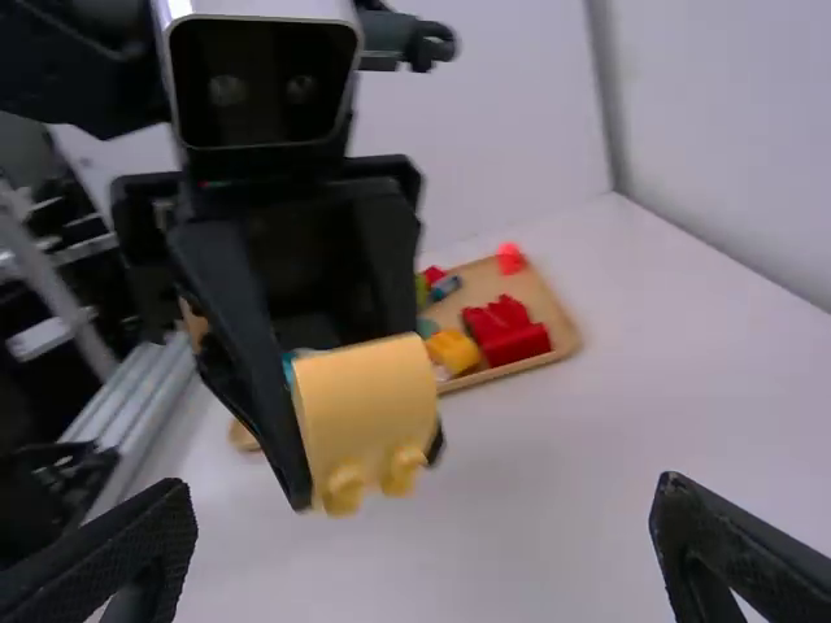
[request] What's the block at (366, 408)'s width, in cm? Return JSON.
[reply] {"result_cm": 3.3}
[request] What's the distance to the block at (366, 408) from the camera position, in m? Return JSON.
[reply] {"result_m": 0.120}
